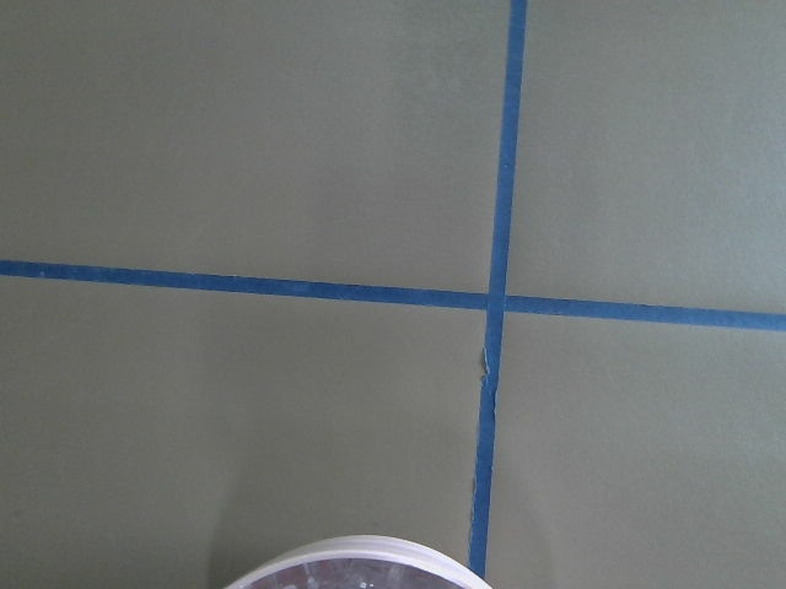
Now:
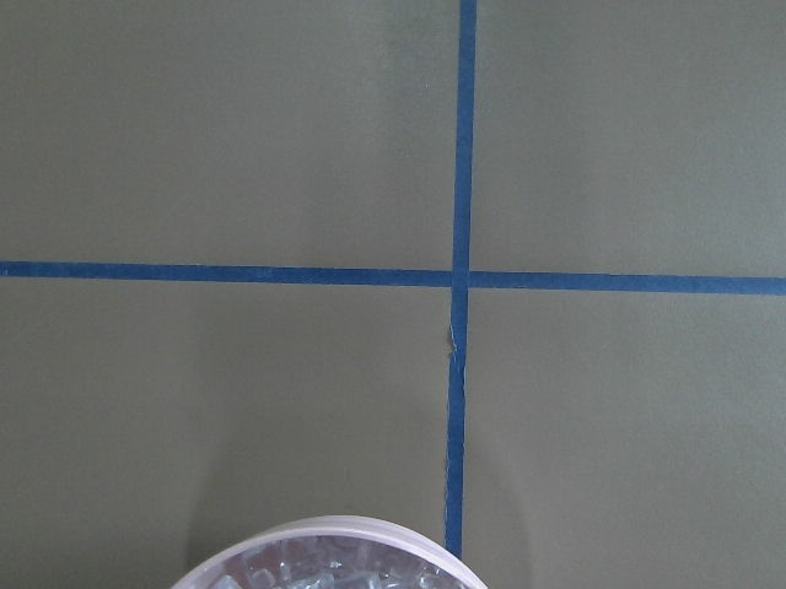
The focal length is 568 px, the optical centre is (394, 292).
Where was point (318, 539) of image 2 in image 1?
[348, 560]
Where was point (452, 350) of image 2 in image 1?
[485, 373]
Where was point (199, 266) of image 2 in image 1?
[236, 277]
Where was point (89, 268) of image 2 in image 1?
[125, 273]
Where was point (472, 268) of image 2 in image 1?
[508, 292]
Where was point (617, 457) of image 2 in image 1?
[645, 487]
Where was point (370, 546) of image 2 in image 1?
[399, 568]
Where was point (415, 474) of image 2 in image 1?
[443, 494]
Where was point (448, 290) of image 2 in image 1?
[484, 313]
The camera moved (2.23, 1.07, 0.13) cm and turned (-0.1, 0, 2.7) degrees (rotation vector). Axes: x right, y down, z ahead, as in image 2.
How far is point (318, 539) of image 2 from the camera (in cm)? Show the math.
Same point in image 1: (348, 560)
Lens distortion: small
With the camera's turn undone = (348, 560) rotated by (0.1, 0, -2.7) degrees = (361, 561)
Parallax in x = 361 − 318 = 43 px
Pixels from centre = 361 − 394 = -33 px
Depth = (focal length × move right − pixels from centre × move ahead) ÷ parallax = (568 × 2.23 − (-33) × 0.13) ÷ 43 = (1266.64 − (-4.29)) ÷ 43 = 1270.93 ÷ 43 = 29.6 cm
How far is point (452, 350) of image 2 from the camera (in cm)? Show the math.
Same point in image 1: (485, 373)
Lens distortion: small
With the camera's turn undone = (485, 373) rotated by (0.1, 0, -2.7) degrees = (489, 368)
Parallax in x = 489 − 452 = 37 px
Pixels from centre = 489 − 394 = 95 px
Depth = (focal length × move right − pixels from centre × move ahead) ÷ parallax = (568 × 2.23 − 95 × 0.13) ÷ 37 = (1266.64 − 12.35) ÷ 37 = 1254.29 ÷ 37 = 33.9 cm
